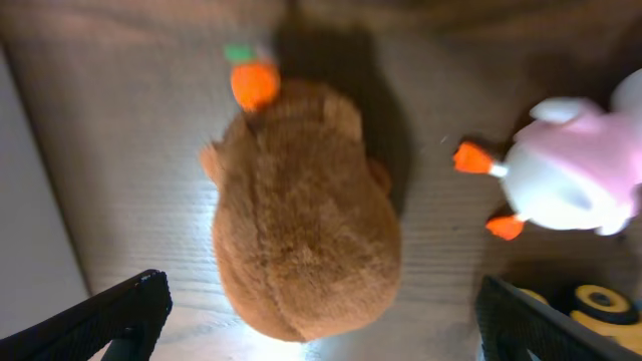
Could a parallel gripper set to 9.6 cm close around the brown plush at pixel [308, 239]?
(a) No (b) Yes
b
